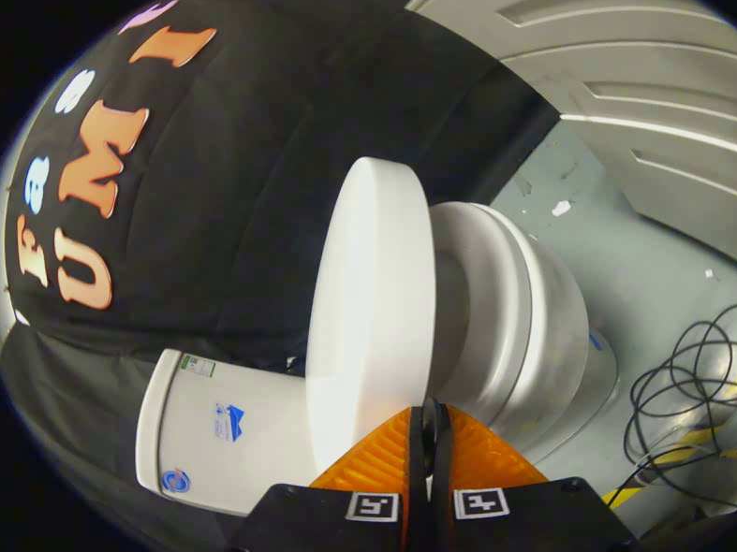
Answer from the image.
Prompt: How much distance separates the camera from the grey floor located at 643,256?
Response: 20 inches.

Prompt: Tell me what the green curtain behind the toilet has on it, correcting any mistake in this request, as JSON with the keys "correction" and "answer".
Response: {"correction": "The curtain is black, not green.", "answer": "Cut-out letters"}

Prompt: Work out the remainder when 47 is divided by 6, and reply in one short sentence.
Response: The remainder is 5.

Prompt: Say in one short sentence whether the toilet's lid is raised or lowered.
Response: The toilet's lid is raised.

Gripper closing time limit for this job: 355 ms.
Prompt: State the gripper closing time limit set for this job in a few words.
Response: 355 ms

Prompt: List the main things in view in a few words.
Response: Toilet, black curtain, letters, cables, grey floor, gripper fingers

